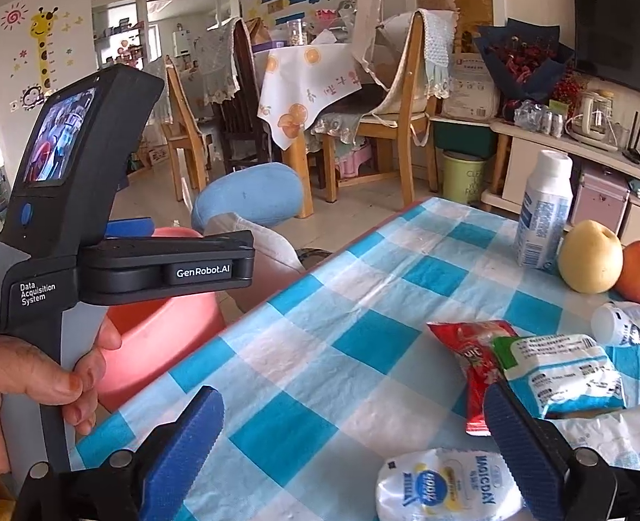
A straight line from the blue-white packet seen at (x=559, y=369) to the small tipped bottle seen at (x=624, y=320) would be 12 cm long.
The Euclidean distance from the red wrapper seen at (x=472, y=352) to the tall white bottle seen at (x=543, y=211) measures 19 cm.
The distance of the white milk pouch seen at (x=444, y=490) from the spot at (x=101, y=367) is about 20 cm.
The real-world distance between the spot at (x=241, y=494) and the spot at (x=282, y=90) is approximately 131 cm.
distance from the spot at (x=564, y=198) to the spot at (x=512, y=211) is roughly 114 cm
The distance between the camera and the tall white bottle seen at (x=543, y=211) comes out to 29 cm.
Compared with the blue-white packet seen at (x=559, y=369), the red wrapper seen at (x=472, y=352) is farther from the lens by 5 cm.
